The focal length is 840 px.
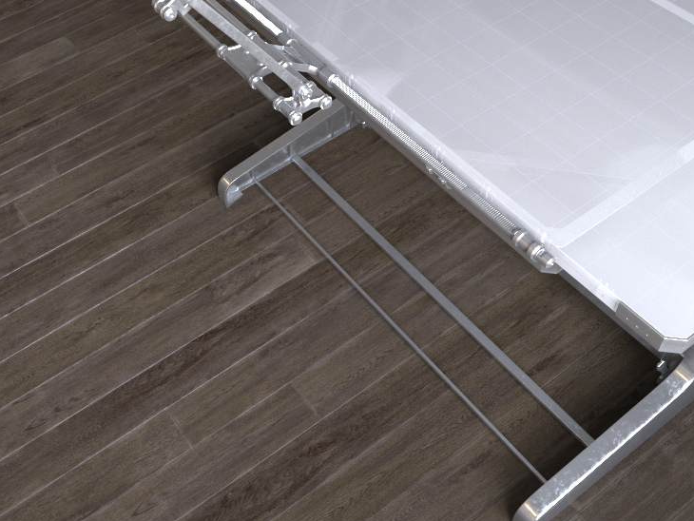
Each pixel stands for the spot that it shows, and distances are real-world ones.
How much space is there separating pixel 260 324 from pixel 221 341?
3.7 inches

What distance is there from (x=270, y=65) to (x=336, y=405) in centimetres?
92

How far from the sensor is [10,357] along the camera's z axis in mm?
1837

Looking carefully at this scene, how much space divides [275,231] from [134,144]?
510 millimetres

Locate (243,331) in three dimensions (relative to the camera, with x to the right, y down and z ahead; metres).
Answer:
(-0.23, 0.16, 1.85)

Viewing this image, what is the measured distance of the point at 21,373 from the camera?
1812mm

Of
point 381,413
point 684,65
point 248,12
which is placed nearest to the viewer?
point 684,65

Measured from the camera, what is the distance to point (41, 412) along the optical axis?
1.75 meters

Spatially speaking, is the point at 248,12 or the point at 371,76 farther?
the point at 248,12

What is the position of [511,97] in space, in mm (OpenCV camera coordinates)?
(217, -215, 1110)

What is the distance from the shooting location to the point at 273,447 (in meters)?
1.68

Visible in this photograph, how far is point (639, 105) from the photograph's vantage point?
1.09m

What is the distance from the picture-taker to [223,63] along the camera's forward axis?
94.9 inches

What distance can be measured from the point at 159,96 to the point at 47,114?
318 mm

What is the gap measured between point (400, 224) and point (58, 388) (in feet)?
2.80

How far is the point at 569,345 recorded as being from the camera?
1782 millimetres

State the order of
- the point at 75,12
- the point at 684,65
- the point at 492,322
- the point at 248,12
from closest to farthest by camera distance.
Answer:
1. the point at 684,65
2. the point at 248,12
3. the point at 492,322
4. the point at 75,12

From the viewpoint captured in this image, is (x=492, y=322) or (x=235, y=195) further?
(x=235, y=195)

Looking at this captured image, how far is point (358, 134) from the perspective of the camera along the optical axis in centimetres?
220

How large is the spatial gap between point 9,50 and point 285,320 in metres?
1.35

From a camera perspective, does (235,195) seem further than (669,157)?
Yes

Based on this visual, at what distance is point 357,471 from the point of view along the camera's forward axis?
5.38ft

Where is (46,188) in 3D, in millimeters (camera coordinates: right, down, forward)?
(-777, -185, 2143)
